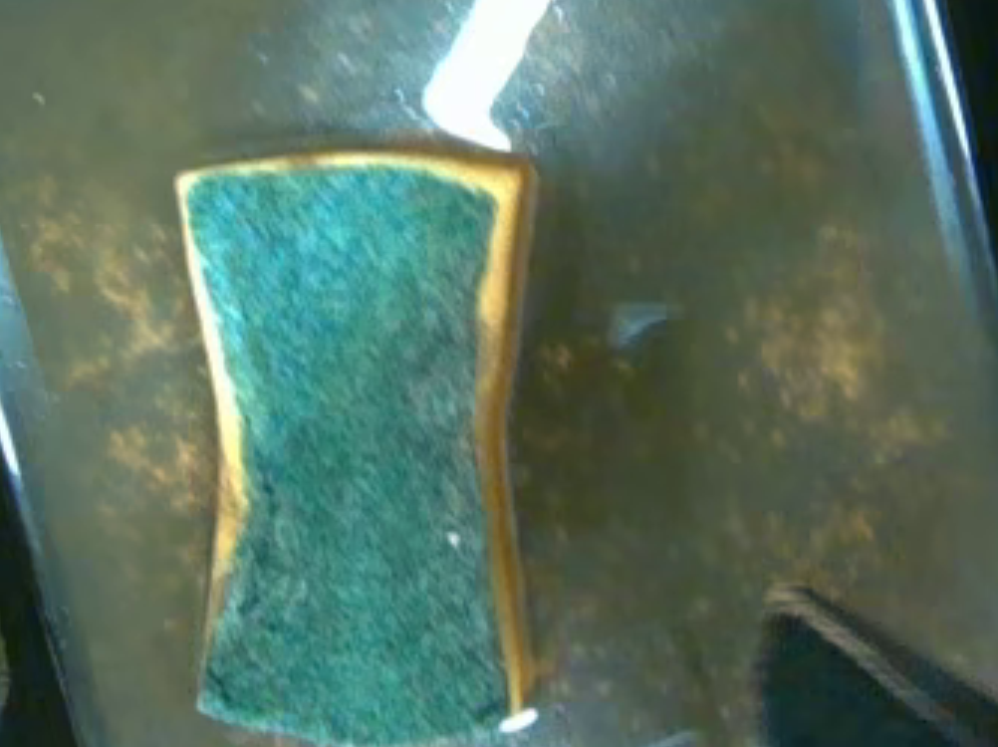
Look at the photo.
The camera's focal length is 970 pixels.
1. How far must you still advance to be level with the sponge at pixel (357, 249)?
6.5cm.
